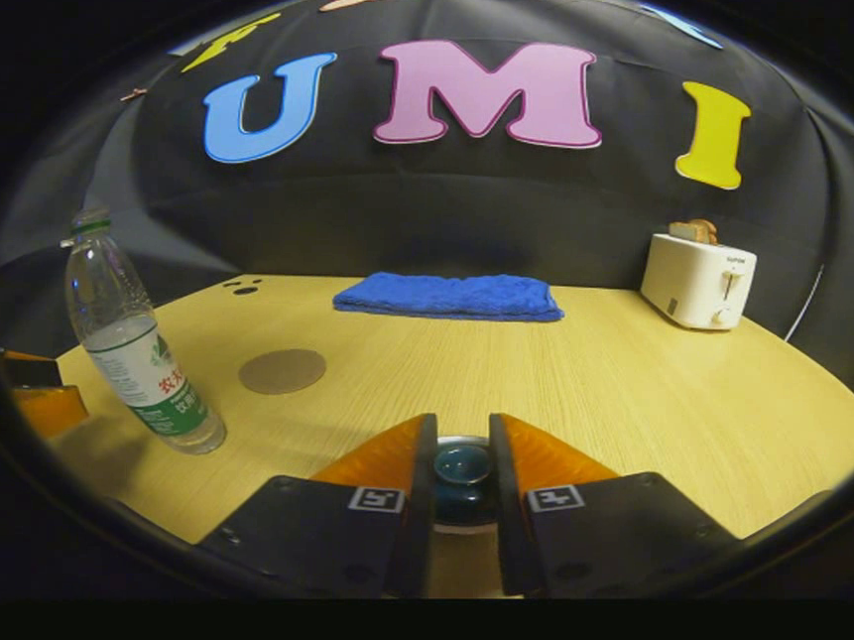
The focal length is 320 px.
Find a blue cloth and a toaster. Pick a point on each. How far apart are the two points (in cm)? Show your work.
Blue cloth: at (447, 296), depth ~ 54.3 cm
Toaster: at (697, 279), depth ~ 39.7 cm
Gap across the image ~ 39.6 cm
Depth gap = 54.3 - 39.7 = 14.6 cm
Total distance = sqrt(gap across the image**2 + depth gap**2) = sqrt(39.6**2 + 14.6**2) = 42.2 cm
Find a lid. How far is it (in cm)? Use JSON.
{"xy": [462, 462], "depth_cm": 10.9}
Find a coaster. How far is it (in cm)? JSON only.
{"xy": [282, 371], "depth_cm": 31.4}
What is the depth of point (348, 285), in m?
0.634
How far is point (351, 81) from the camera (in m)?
0.441
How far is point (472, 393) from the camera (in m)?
0.299
